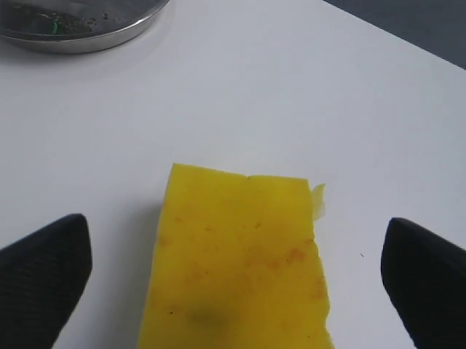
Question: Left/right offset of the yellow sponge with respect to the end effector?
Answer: 3 mm right

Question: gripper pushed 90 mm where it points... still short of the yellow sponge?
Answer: no

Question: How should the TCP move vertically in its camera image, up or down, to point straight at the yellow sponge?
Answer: down

